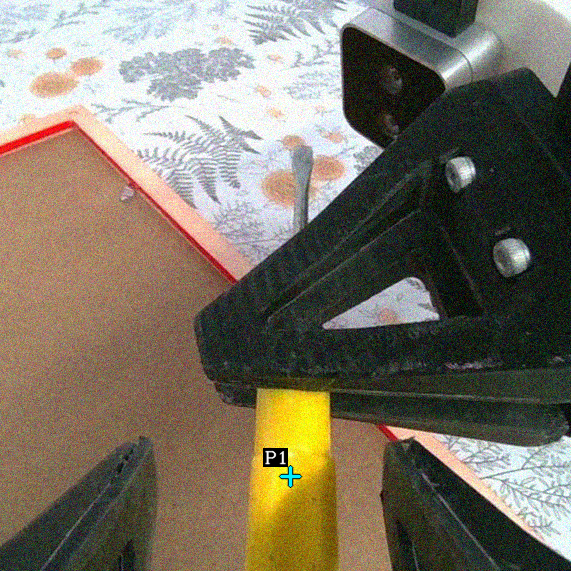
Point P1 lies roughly 0.4 centimetres from the fingertips.
